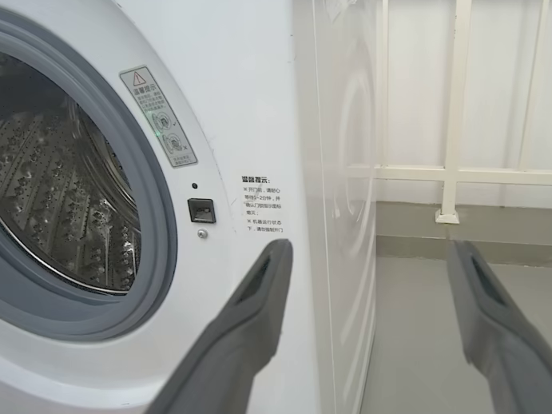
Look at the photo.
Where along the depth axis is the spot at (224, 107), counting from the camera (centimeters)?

Close to 30.0 cm.

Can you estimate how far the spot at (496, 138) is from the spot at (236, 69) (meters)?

Around 1.221 m, point to point.

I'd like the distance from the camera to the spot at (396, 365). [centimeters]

It's roughly 78.1 cm from the lens.

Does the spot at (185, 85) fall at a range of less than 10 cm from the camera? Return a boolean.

False

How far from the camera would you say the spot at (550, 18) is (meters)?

It's 1.054 m away.

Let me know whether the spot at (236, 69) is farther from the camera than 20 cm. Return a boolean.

True

